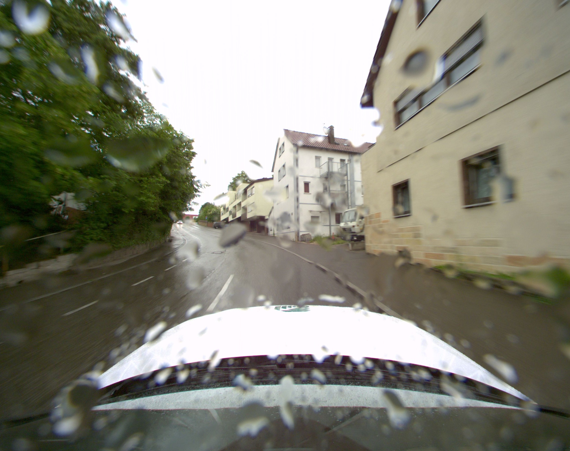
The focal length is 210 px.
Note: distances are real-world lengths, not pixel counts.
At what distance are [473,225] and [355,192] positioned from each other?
1696 cm

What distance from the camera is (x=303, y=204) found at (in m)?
19.7

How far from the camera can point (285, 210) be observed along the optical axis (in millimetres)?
22056

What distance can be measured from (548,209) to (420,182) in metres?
3.10

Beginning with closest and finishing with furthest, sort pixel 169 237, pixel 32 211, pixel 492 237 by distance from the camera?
pixel 492 237 → pixel 32 211 → pixel 169 237

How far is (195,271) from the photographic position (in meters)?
7.63

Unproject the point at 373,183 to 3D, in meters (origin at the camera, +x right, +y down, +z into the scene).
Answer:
(3.68, -1.73, 9.26)

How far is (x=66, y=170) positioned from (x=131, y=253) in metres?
6.81

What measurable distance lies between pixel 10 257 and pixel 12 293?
2078 mm

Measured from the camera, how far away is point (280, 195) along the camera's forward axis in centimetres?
2366

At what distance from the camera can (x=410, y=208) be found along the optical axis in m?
7.16

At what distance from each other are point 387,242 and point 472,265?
3225mm

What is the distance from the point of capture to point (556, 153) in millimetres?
3812

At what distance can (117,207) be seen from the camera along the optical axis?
30.7ft

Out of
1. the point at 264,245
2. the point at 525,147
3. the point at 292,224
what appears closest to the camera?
the point at 525,147

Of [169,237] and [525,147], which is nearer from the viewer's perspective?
[525,147]

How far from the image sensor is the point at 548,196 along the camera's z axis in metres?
3.91

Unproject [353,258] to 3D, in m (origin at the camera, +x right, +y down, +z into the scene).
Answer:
(2.73, 1.45, 9.08)

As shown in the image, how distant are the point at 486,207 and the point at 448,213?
965 mm

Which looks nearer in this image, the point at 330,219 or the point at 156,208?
the point at 156,208

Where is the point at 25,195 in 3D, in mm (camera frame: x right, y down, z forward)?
(-6139, -669, 4966)

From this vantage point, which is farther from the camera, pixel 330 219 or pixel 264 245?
pixel 330 219

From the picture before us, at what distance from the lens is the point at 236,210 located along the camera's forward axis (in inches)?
1828
